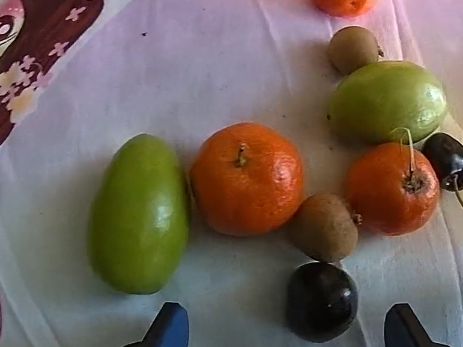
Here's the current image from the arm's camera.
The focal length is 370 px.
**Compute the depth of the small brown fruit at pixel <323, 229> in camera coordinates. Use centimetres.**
About 12.8 cm.

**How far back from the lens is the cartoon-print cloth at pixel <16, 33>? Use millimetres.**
The camera is 141 mm from the cartoon-print cloth at pixel <16, 33>.

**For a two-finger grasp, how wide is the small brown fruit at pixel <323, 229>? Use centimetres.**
2.5 cm, roughly.

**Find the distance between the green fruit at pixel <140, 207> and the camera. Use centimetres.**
Its depth is about 10.9 cm.

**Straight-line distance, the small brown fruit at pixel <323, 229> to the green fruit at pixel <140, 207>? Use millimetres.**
Around 62 mm.

